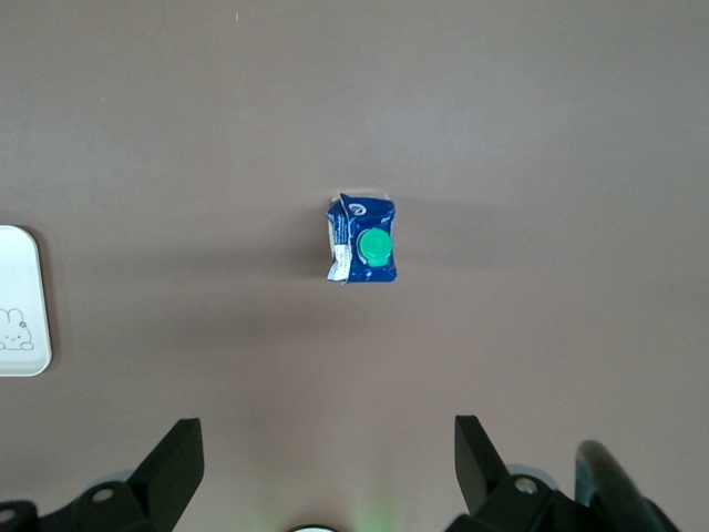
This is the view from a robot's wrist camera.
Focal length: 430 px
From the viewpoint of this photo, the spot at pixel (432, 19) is 21.3 in away.
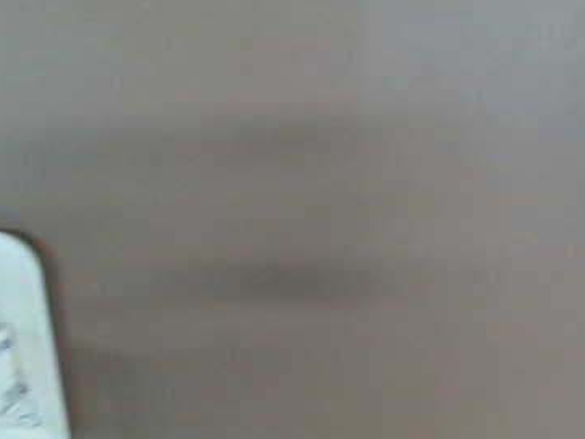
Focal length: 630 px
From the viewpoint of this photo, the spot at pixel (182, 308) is 21.0 in away.
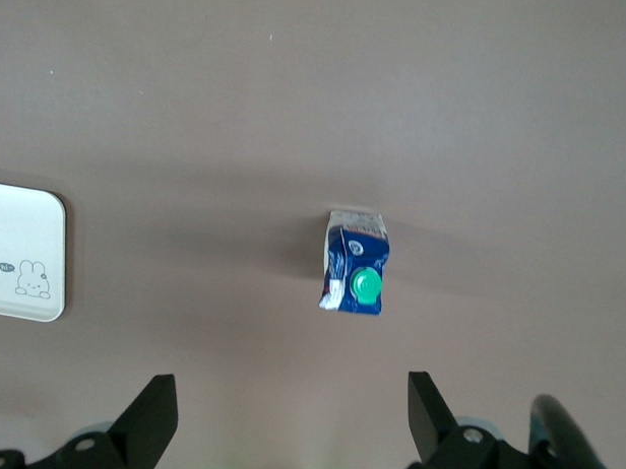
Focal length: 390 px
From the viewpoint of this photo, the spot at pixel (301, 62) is 21.5 in away.
